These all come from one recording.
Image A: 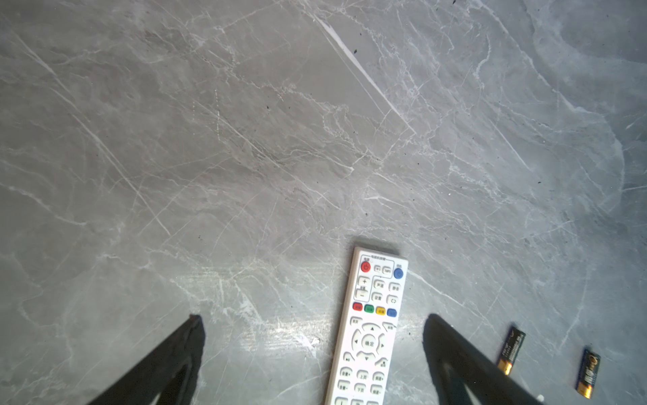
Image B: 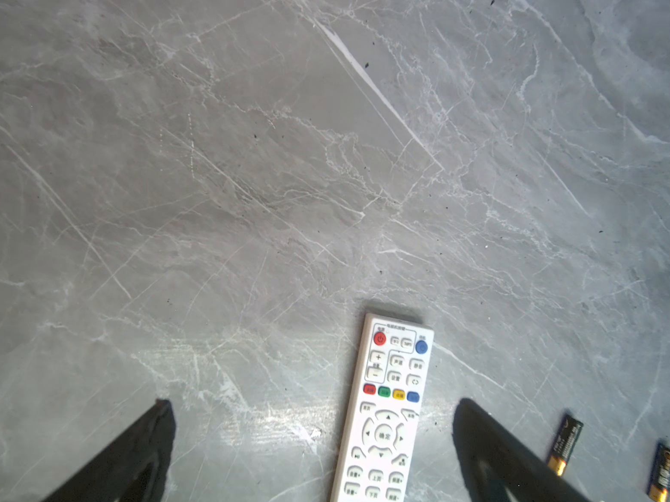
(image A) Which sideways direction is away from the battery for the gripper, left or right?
Left
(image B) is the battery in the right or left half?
Right
